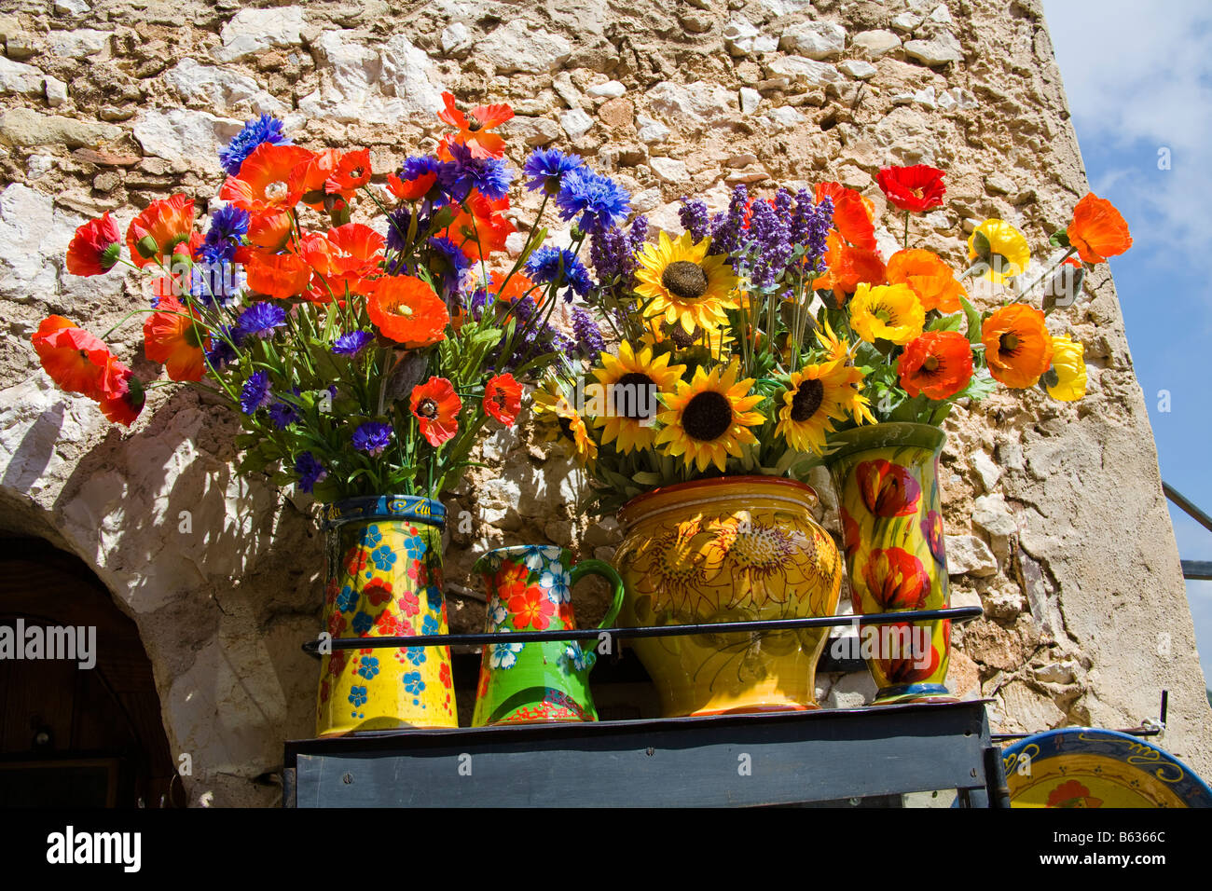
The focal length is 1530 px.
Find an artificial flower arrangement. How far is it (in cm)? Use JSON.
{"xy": [348, 302], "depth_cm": 180.1}
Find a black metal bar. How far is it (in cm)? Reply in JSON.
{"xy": [653, 631], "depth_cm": 172.3}
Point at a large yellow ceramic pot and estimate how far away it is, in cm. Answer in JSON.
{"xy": [728, 583], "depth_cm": 179.2}
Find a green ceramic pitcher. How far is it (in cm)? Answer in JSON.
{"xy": [537, 662], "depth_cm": 176.4}
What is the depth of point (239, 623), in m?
1.989
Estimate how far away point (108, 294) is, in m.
2.108
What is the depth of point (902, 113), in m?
2.513
